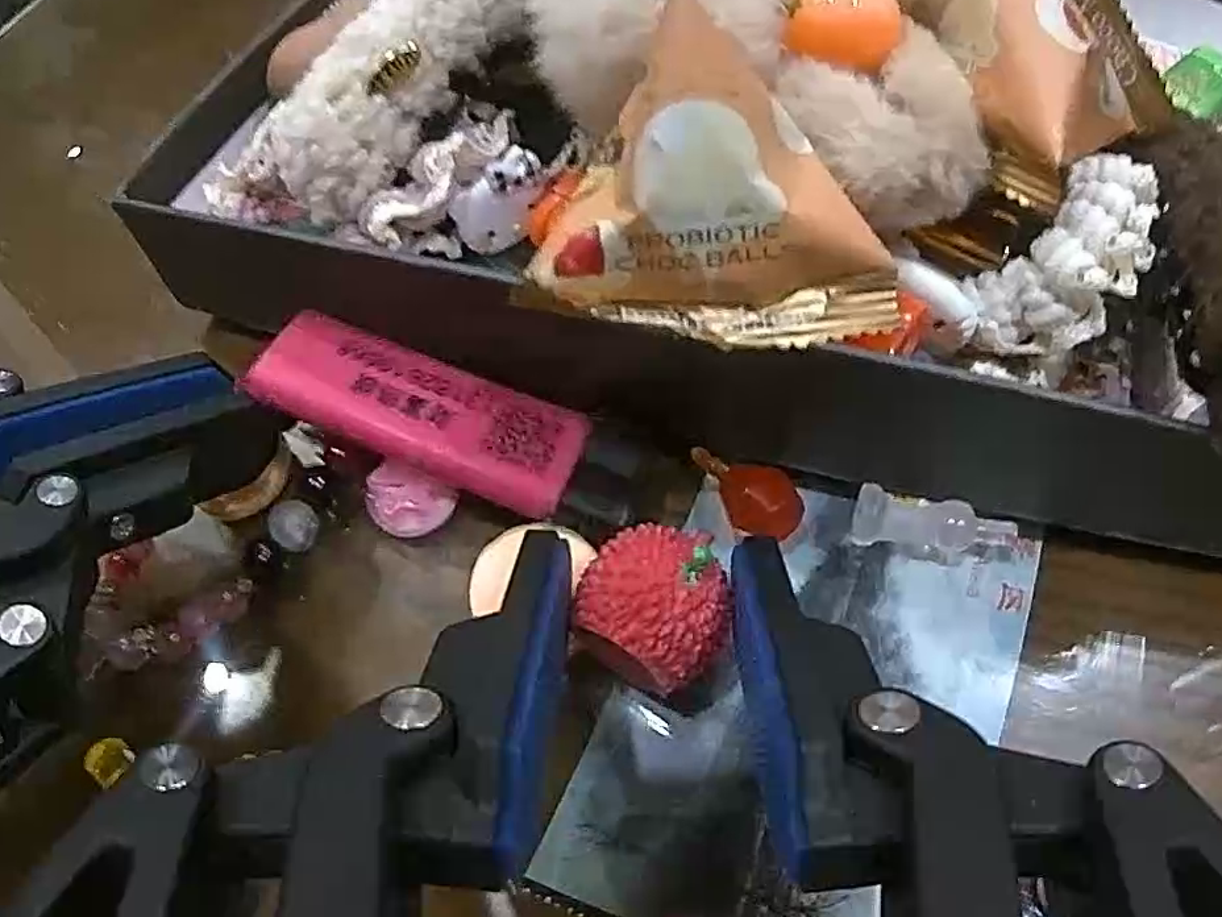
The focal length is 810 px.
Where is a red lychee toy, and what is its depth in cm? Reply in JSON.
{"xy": [649, 604], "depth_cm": 10.7}
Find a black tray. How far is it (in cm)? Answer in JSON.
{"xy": [840, 414], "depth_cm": 12.8}
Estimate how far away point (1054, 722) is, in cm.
12.2
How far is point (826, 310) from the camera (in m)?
0.122
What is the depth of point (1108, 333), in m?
0.132
